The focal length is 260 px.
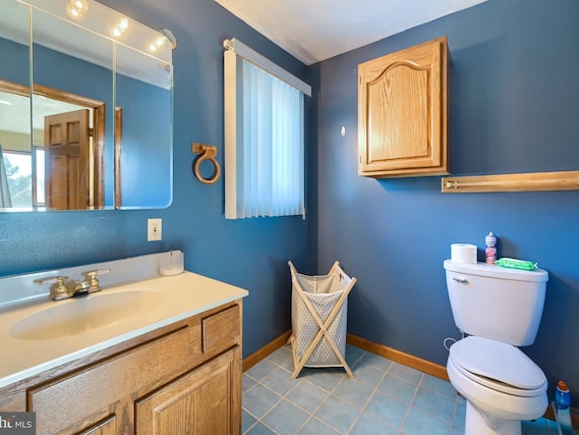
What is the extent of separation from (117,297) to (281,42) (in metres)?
2.03

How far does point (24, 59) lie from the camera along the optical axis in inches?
38.9

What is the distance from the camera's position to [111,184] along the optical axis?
1220 millimetres

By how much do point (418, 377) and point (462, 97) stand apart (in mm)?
1880

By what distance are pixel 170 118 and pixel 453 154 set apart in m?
1.73

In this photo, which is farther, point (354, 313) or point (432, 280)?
point (354, 313)

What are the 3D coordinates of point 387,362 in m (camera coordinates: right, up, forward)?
(0.74, -1.09, 1.98)

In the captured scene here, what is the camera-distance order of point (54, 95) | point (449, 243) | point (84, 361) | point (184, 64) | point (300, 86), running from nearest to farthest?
point (84, 361) < point (54, 95) < point (184, 64) < point (449, 243) < point (300, 86)

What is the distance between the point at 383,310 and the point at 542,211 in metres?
1.18

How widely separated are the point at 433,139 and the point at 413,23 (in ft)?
3.03

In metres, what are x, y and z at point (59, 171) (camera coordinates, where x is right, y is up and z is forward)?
(-0.93, 0.18, 1.07)

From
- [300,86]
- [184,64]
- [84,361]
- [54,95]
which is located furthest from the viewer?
[300,86]

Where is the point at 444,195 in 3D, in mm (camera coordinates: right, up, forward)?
(1040, 149, 1768)

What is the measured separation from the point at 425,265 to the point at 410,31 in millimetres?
1652

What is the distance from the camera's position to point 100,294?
1063 mm

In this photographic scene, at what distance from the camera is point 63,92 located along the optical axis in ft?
3.55

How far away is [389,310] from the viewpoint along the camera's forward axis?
202 centimetres

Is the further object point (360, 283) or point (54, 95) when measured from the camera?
point (360, 283)

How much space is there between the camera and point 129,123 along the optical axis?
127 centimetres

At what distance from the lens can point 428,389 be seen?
169cm

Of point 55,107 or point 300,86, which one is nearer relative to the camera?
point 55,107

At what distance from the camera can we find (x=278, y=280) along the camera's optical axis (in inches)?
83.4

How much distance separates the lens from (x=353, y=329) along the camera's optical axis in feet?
7.25
